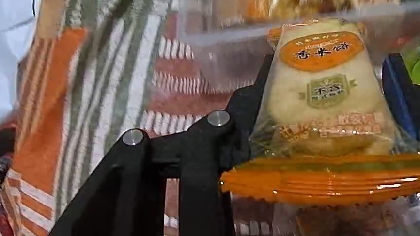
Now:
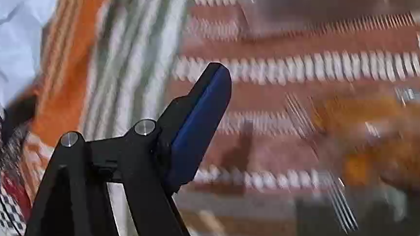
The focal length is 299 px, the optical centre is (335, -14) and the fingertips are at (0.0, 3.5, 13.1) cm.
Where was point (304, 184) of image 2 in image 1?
[263, 232]
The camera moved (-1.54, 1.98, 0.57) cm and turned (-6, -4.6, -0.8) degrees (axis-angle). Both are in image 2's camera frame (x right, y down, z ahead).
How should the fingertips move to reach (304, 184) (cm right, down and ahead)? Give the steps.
Match in image 1: (263, 232)
Lens distortion: too large to triangulate
Depth by eye ≈ 13.8 cm
Right of the camera ≈ -1.7 cm
Down from the camera ≈ 11.0 cm
Offset = (right, down, depth) - fingertips = (-1.7, 11.0, 13.8) - (0.0, 3.5, 13.1) = (-1.7, 7.5, 0.7) cm
Is that point where the fingertips would close? no
